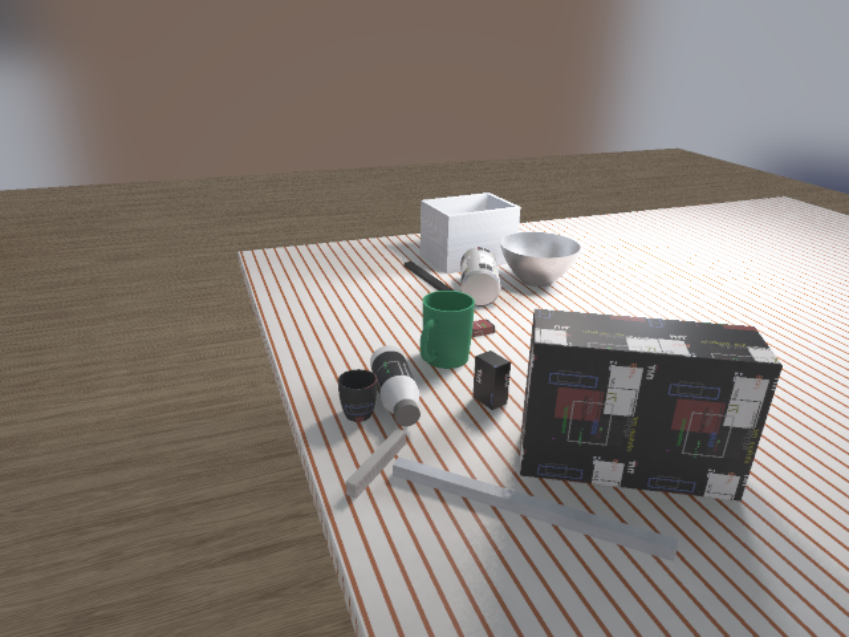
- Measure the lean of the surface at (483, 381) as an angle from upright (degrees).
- 0 deg
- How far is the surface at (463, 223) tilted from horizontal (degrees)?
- 90 deg
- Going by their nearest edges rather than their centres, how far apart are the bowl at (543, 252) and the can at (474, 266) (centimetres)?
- 1.5 cm
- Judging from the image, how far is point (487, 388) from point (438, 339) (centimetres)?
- 11.1 cm
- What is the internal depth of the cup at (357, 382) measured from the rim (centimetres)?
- 4.5 cm
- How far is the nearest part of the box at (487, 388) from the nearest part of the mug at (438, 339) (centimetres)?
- 6.6 cm
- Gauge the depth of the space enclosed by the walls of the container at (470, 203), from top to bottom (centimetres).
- 10.7 cm
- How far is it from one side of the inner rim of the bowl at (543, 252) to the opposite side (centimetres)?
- 14.1 cm
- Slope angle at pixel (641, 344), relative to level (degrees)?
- 0 deg
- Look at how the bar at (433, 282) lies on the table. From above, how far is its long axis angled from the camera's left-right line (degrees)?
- 61 deg
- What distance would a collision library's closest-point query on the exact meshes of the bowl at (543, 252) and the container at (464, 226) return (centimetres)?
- 2.4 cm
